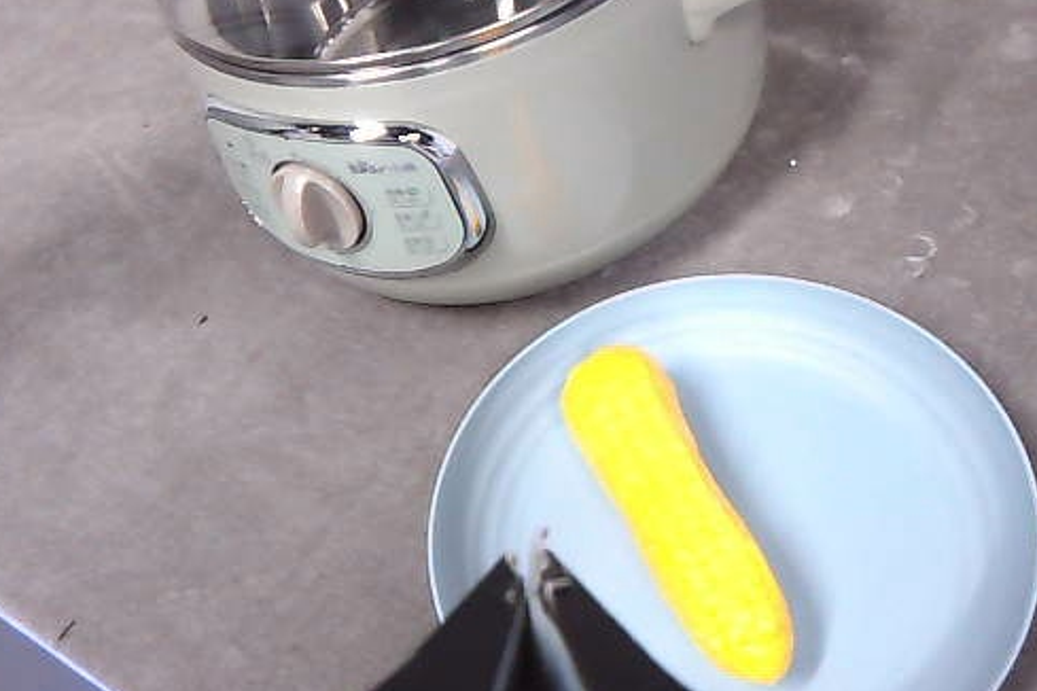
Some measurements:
<question>Is the width of the corn near [677, 507] above 0.061 m? True or false?</question>
<answer>false</answer>
<question>Figure out the length of the corn near [677, 507]. I need it in m.</question>
<answer>0.129</answer>
<question>depth from camera for the plate near [893, 503]
I need it in m.</question>
<answer>0.331</answer>
